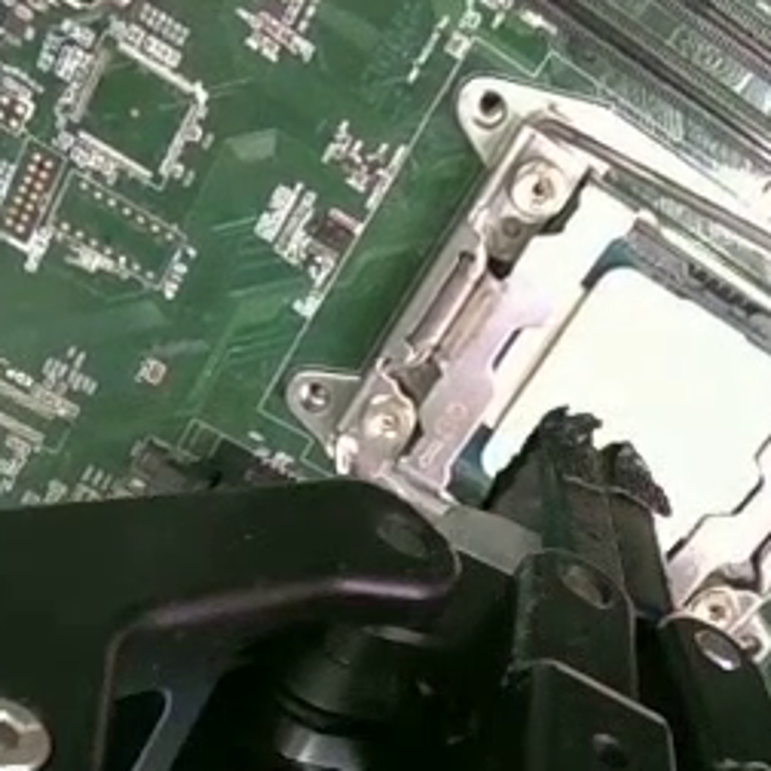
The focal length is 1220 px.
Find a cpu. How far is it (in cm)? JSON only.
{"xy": [696, 368], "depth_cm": 19.7}
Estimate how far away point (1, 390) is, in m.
0.210
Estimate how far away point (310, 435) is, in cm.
21.3
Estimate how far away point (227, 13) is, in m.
0.179
